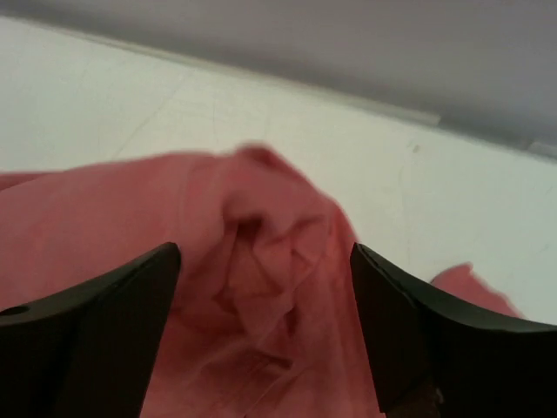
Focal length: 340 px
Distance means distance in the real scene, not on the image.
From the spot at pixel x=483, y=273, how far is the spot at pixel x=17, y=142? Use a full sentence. The straight-line distance between the spot at pixel x=483, y=273 and the spot at pixel x=17, y=142 is 383mm.
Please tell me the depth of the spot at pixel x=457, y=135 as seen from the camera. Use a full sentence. The z-distance from the camera to the spot at pixel x=457, y=135 is 302mm.
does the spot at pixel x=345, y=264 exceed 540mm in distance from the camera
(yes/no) No
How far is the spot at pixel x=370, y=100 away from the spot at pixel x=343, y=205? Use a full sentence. The direct distance between the spot at pixel x=370, y=100 and the spot at pixel x=343, y=205 works out to 99mm.
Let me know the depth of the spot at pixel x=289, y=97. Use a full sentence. In this image, the depth of the spot at pixel x=289, y=97 is roughly 287mm.
